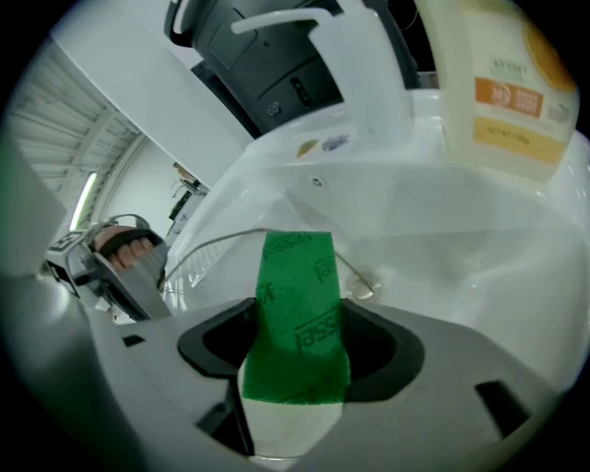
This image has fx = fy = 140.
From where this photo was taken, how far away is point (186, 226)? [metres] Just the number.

0.372

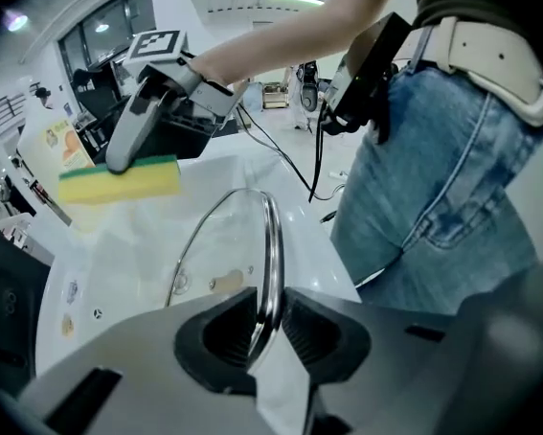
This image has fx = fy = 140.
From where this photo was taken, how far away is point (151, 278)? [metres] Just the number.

0.260

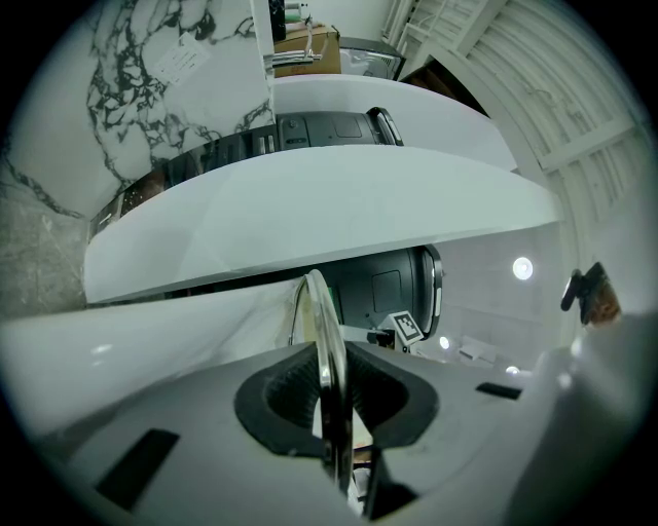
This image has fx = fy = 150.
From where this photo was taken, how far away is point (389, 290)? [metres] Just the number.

0.581

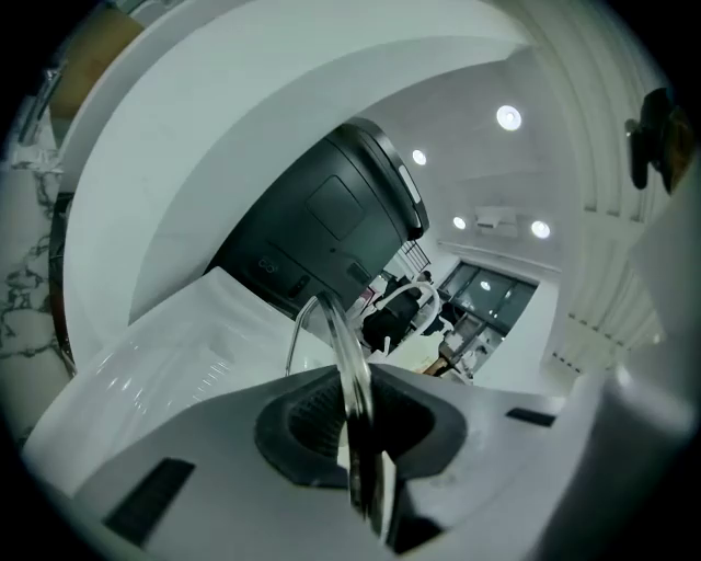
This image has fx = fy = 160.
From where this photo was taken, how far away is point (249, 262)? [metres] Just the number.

0.411

